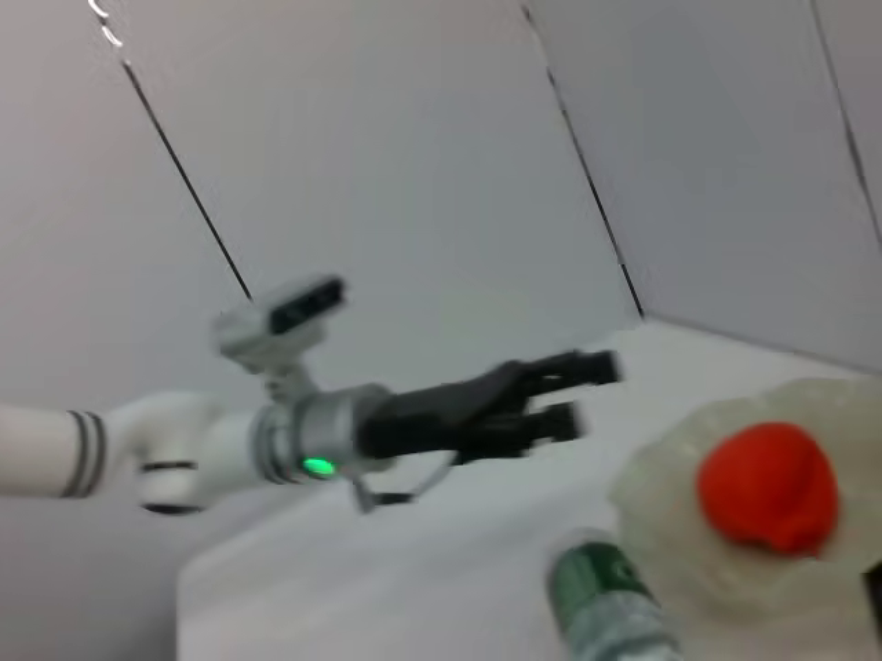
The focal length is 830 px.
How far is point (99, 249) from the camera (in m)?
0.788
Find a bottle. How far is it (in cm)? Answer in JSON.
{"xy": [607, 612], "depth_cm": 44.4}
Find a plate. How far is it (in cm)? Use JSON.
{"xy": [675, 475], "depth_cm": 58.5}
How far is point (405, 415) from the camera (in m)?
0.542
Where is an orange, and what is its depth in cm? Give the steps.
Location: (768, 485)
Edge pixels: (766, 423), (766, 550)
Span in pixels = 550 − 423 = 127 px
Physical span ≈ 8.0 cm
Depth = focal length × physical span ÷ span in pixels = 830 × 8.0 ÷ 127 = 52.3 cm
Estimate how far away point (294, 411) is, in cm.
58.8
